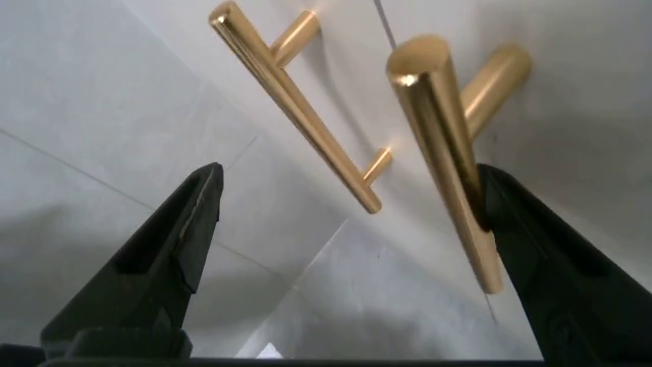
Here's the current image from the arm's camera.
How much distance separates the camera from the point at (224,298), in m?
0.725 metres from the camera.
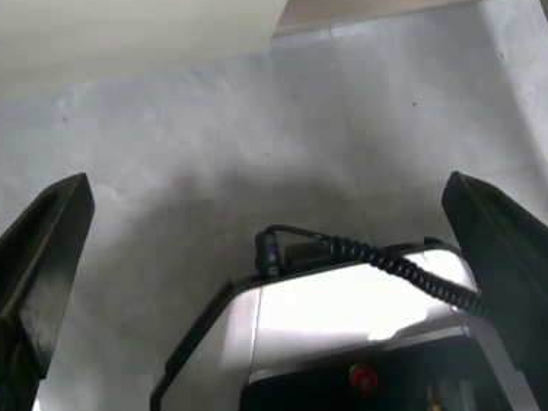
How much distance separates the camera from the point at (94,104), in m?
0.640 metres from the camera.
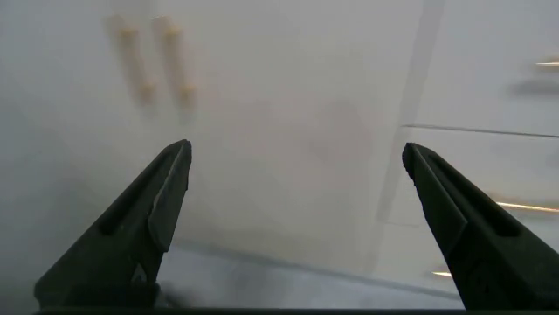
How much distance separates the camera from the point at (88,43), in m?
0.447 metres from the camera.
